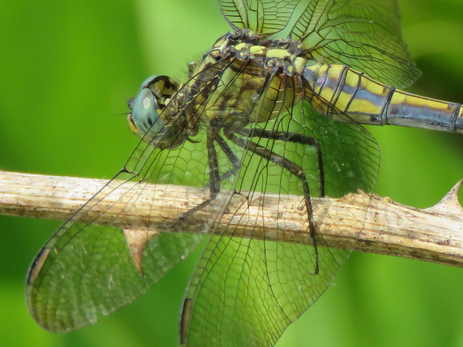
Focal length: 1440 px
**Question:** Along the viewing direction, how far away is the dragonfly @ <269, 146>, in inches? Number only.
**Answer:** 3.9

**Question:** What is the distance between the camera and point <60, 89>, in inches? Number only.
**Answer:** 4.7

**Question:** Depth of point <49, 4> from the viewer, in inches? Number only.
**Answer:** 4.6

